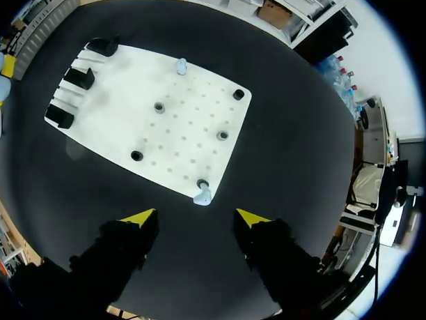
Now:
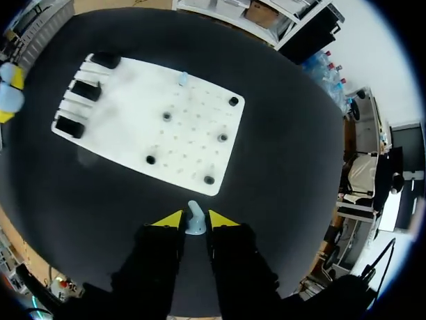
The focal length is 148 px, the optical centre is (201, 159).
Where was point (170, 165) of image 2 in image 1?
[159, 163]
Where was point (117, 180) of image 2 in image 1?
[102, 175]
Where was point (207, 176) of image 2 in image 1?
[200, 179]
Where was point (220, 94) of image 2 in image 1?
[224, 86]
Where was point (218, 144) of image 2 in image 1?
[217, 143]
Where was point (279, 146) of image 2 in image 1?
[287, 150]
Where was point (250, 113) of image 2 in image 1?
[256, 110]
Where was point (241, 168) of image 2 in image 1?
[242, 172]
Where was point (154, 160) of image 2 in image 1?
[142, 156]
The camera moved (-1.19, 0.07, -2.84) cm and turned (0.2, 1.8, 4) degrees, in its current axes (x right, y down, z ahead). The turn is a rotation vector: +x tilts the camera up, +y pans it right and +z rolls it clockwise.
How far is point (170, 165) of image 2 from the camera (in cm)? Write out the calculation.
Same point in image 1: (159, 163)
Lens distortion: small
Corrected for the turn = (159, 163) rotated by (-0.2, -1.8, -4) degrees = (154, 167)
Shift in x = 154 - 170 = -16 px
Pixels from centre = 154 - 201 = -47 px
Depth = (focal length * move right - pixels from centre * move ahead) / shift = (148 * (-1.19) - (-47) * (-2.84)) / (-16) = (-176.12 - 133.48) / (-16) = -309.6 / (-16) = 19.4 cm
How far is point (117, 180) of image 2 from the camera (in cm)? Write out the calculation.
Same point in image 1: (102, 175)
Lens distortion: too large to triangulate
Estimated depth: about 18.2 cm
